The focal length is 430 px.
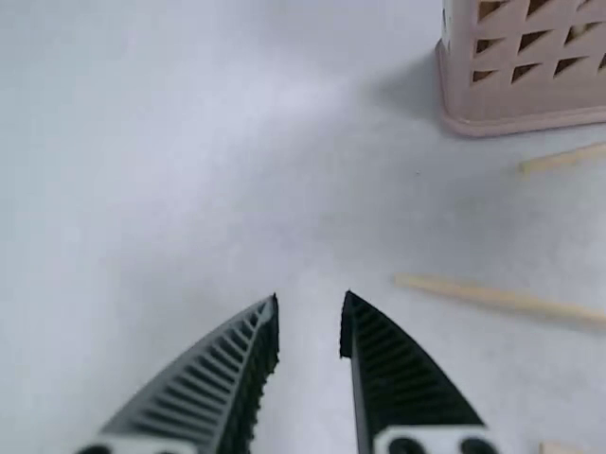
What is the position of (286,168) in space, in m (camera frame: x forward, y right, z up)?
(0.220, -0.009, 0.031)

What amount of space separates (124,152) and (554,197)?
226 mm

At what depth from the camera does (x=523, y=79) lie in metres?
0.167

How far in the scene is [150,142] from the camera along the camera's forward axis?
25.2cm

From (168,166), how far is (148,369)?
109mm

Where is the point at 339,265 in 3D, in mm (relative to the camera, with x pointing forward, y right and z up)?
(194, 16, -17)

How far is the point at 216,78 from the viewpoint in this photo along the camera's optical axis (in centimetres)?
25.6

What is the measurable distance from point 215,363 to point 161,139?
0.607 ft

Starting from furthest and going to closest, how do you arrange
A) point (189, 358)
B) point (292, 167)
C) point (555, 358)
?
point (292, 167) > point (555, 358) > point (189, 358)

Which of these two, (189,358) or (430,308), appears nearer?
(189,358)

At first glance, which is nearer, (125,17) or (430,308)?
(430,308)

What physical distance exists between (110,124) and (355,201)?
16.7 cm

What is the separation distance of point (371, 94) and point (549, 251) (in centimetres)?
11.3

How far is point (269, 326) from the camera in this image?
0.389 ft

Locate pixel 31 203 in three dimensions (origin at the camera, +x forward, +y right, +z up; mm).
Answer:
(261, -165, 15)

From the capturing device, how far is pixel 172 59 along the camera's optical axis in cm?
27.3

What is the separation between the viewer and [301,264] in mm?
199

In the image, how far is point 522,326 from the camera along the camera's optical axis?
0.540ft

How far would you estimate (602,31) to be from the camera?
14.3cm

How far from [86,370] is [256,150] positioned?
13.9 cm

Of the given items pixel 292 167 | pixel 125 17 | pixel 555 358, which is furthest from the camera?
pixel 125 17

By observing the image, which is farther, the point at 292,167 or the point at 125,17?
the point at 125,17

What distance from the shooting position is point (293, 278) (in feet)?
0.648
